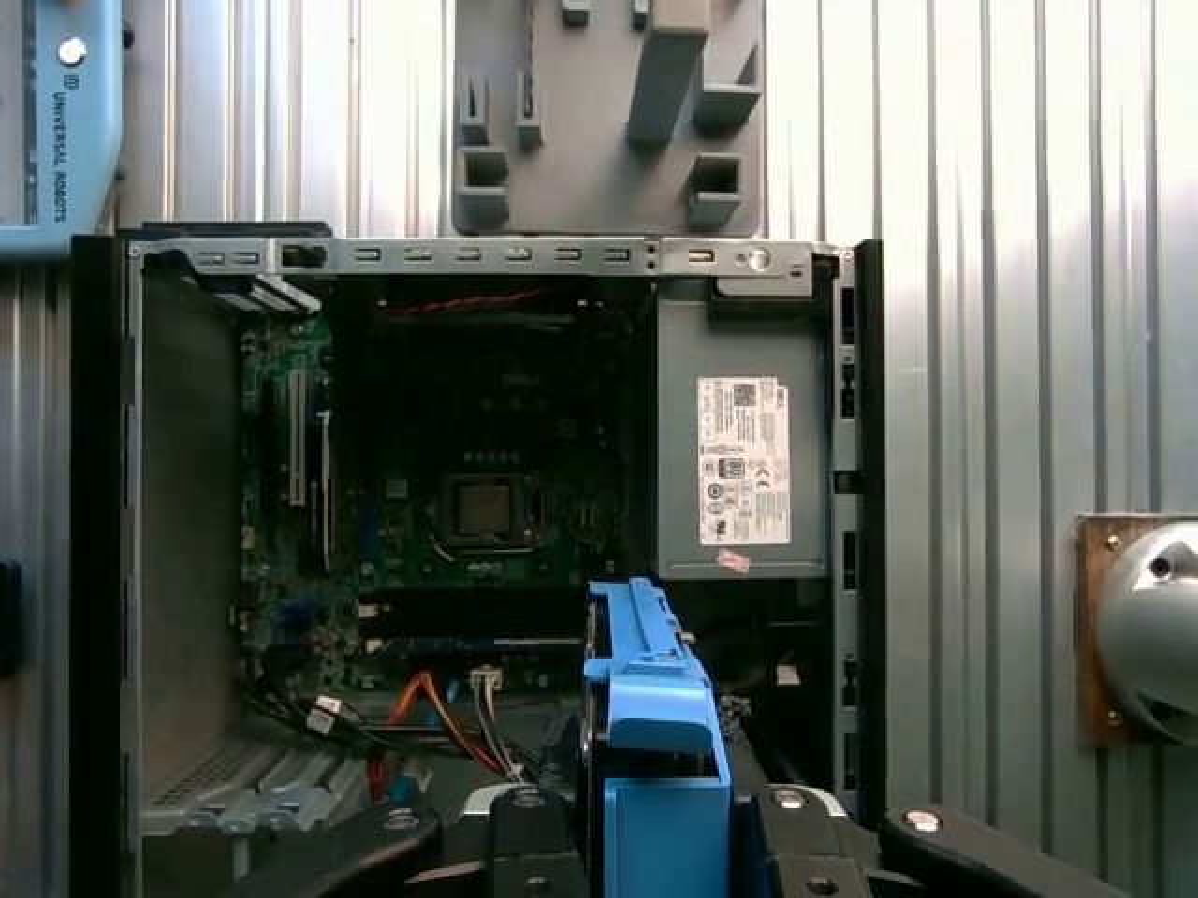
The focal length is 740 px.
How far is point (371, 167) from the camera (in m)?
0.495
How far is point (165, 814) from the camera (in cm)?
34.3
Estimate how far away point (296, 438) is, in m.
0.461
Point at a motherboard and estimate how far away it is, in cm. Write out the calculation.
Location: (435, 459)
Edge pixels: (242, 504), (623, 497)
Span in pixels = √((623 - 242)² + (504 - 497)²) = 381 px
True span ≈ 24.5 cm
Distance = focal length × true span / span in pixels = 740 × 24.5 / 381 = 47.6 cm
